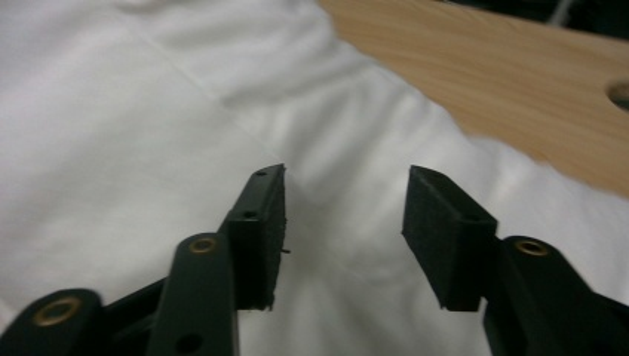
<question>From the camera, how far is point (564, 301)? Report lengths in cm.</question>
<answer>5.3</answer>
<question>From the camera, how far is point (522, 104)? Report lengths in cm.</question>
<answer>24.8</answer>
<question>From the camera, how far is point (74, 327)? Report lengths in cm.</question>
<answer>5.2</answer>
<question>From the camera, how far is point (592, 184)? Report lengths in cm.</question>
<answer>19.6</answer>
<question>From the camera, how far is point (582, 131)? Report lengths in cm.</question>
<answer>22.6</answer>
